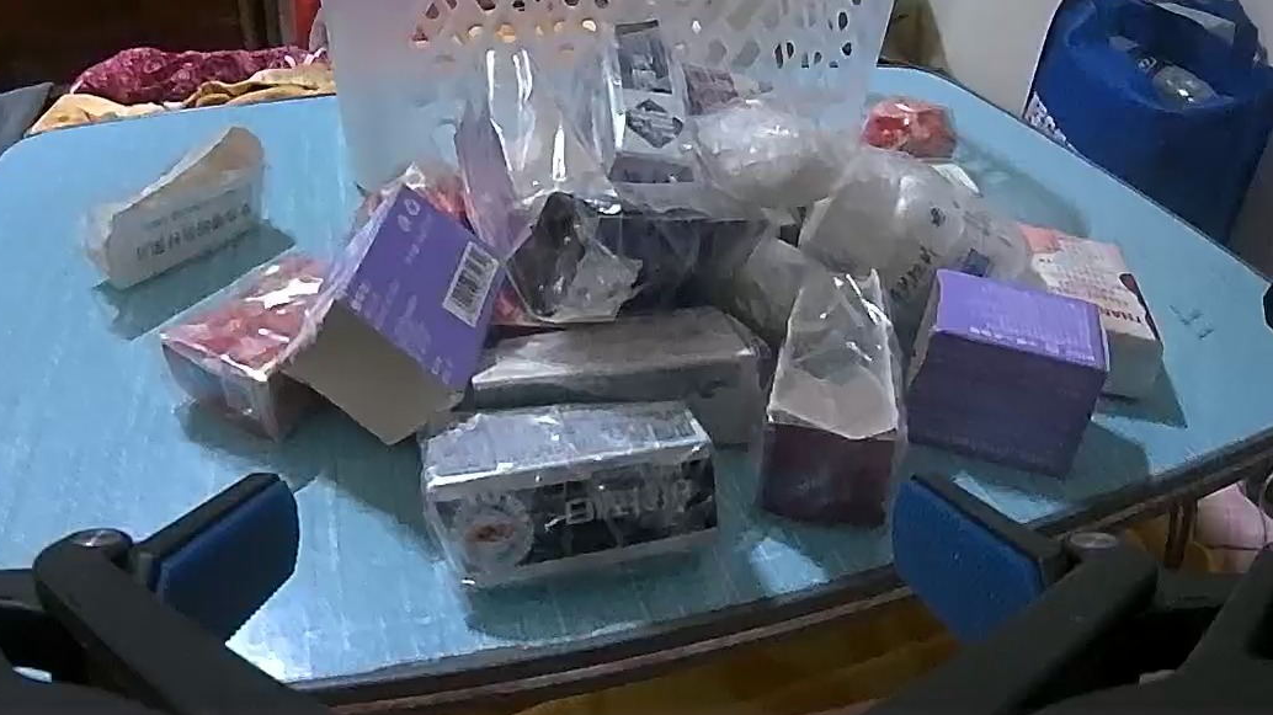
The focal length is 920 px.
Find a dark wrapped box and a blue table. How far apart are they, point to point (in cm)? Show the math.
Dark wrapped box: pixel (570, 496), depth: about 20.1 cm
Blue table: pixel (16, 385), depth: about 25.8 cm
Difference across the image: about 18.5 cm
Depth difference = 25.8 - 20.1 = 5.7 cm
Distance = sqrt(difference across the image^2 + depth difference^2) = sqrt(18.5^2 + 5.7^2) = 19.4 cm
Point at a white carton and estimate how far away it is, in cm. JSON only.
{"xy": [182, 213], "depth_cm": 31.5}
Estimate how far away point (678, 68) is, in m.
0.313
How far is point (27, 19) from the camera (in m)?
2.121
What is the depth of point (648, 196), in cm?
24.3
